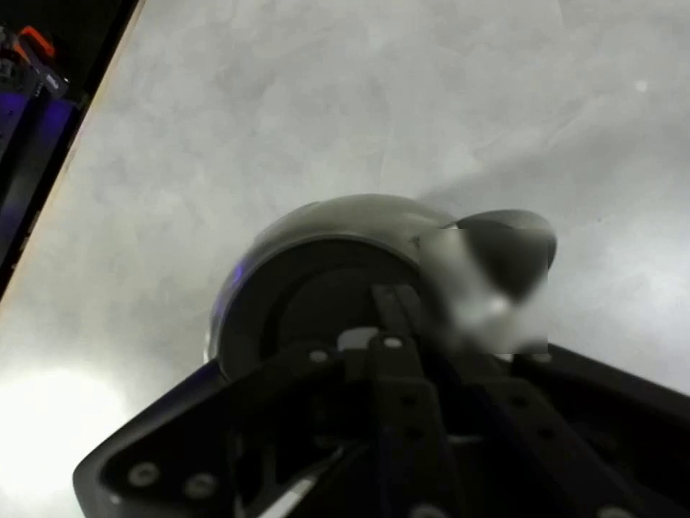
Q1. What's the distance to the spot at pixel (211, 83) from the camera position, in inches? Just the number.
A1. 17.3

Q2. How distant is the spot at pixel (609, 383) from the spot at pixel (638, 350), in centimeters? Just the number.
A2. 29.0

